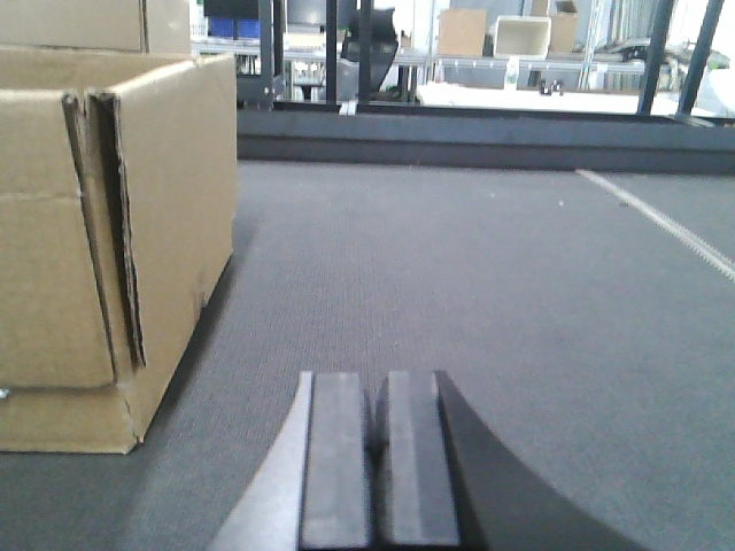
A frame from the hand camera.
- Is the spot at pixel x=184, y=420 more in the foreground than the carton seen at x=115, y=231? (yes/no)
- No
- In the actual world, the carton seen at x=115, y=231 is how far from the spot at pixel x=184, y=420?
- 13.6cm
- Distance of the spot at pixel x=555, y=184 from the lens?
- 88.9cm
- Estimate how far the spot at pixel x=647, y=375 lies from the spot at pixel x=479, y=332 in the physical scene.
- 12.3cm
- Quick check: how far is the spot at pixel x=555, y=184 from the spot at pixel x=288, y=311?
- 56.7cm
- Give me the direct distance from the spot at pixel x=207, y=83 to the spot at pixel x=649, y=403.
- 38.2cm
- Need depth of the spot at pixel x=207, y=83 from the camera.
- 41.8cm
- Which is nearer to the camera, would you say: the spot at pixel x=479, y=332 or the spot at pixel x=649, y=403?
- The spot at pixel x=649, y=403
